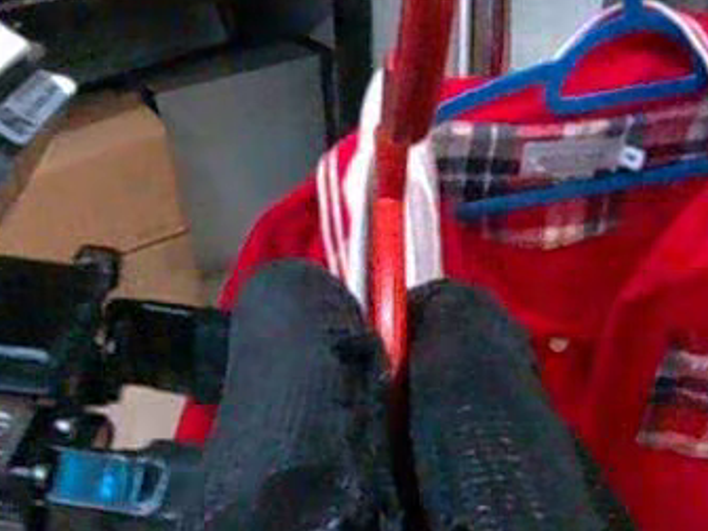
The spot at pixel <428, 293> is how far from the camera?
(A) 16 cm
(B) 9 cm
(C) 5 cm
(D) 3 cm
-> (B) 9 cm
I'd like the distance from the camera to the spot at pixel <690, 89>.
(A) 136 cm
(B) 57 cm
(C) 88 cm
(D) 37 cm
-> (D) 37 cm
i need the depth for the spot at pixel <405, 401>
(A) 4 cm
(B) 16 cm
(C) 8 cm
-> (C) 8 cm
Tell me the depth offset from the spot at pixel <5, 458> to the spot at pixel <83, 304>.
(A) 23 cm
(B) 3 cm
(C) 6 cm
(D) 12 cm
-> (B) 3 cm
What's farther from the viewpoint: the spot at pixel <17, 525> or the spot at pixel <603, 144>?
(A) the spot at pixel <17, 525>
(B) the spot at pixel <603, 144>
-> (B) the spot at pixel <603, 144>
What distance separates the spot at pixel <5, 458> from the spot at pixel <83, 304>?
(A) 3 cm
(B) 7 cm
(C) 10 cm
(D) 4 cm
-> (D) 4 cm
